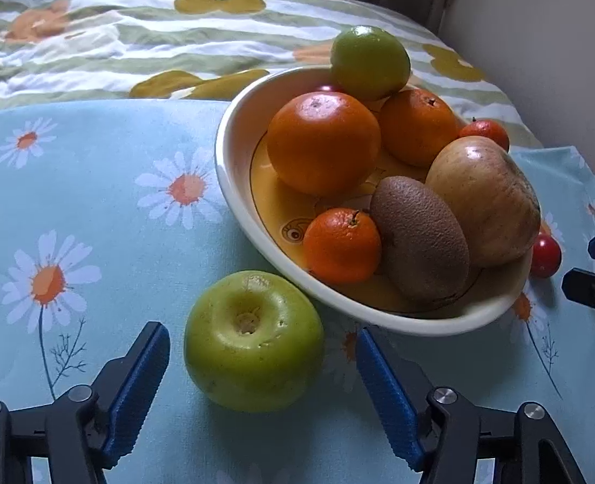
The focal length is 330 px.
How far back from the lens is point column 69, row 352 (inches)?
4.8in.
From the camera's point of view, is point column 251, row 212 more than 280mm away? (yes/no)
No.
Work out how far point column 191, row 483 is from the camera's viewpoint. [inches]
4.2in.
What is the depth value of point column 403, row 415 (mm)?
73mm.
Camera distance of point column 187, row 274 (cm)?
15.7cm.
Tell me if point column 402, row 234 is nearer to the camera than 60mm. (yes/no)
No.
